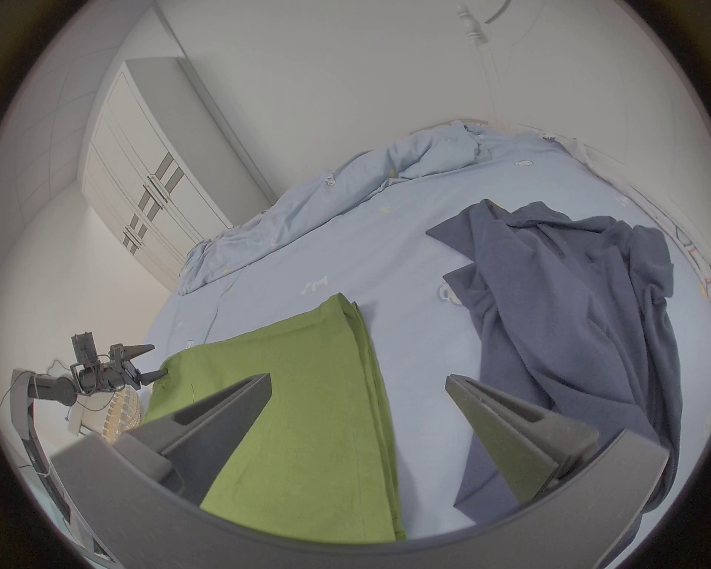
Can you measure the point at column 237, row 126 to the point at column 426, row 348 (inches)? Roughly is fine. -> 68 in
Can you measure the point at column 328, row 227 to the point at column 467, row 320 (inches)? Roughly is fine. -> 15 in
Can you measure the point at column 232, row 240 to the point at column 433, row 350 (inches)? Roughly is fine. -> 29 in
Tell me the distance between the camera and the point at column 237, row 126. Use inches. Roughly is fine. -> 40 in
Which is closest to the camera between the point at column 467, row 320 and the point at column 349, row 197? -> the point at column 467, row 320
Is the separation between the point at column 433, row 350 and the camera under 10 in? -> yes
